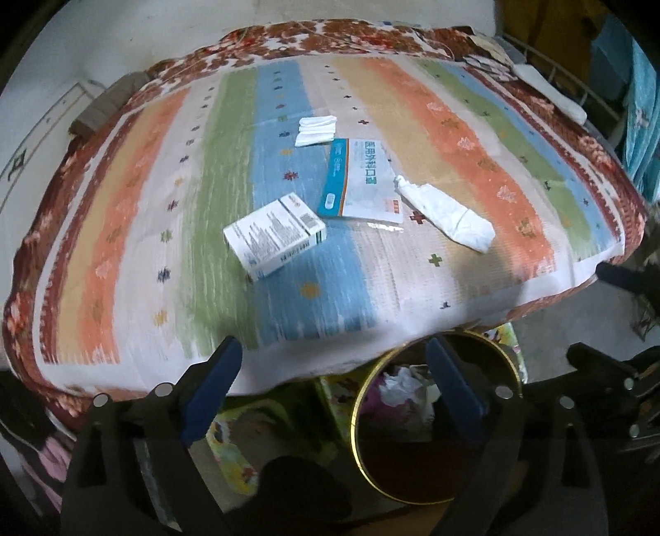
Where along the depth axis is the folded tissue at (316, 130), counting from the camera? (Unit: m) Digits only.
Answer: 0.370
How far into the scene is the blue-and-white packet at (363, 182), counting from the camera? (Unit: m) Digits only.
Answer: 0.325
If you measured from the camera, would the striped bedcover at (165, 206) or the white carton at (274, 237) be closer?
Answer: white carton
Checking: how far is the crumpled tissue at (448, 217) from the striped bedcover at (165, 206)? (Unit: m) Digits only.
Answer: 0.406
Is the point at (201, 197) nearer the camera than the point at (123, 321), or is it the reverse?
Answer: point at (123, 321)
